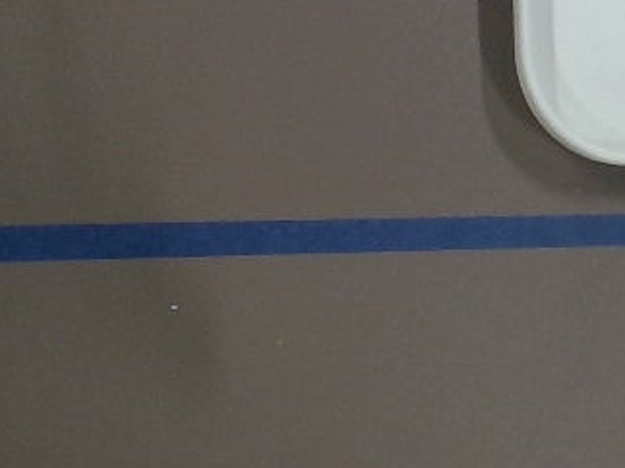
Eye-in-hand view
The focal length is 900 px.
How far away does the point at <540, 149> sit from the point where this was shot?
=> roughly 277 mm
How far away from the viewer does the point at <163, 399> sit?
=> roughly 259 mm
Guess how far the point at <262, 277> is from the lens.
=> roughly 265 mm
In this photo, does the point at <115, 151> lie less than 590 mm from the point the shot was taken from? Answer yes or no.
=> yes
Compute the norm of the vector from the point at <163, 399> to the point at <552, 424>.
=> roughly 118 mm
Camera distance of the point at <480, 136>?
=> roughly 275 mm
